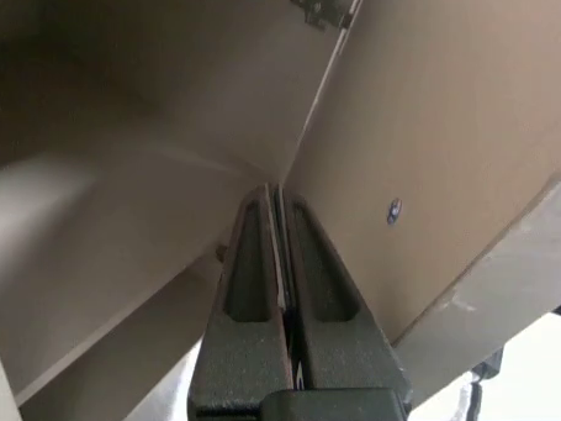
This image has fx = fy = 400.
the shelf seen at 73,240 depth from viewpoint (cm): 37.6
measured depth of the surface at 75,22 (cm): 58.1
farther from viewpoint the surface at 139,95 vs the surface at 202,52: surface at 139,95
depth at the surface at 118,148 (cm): 49.6
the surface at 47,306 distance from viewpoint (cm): 32.3
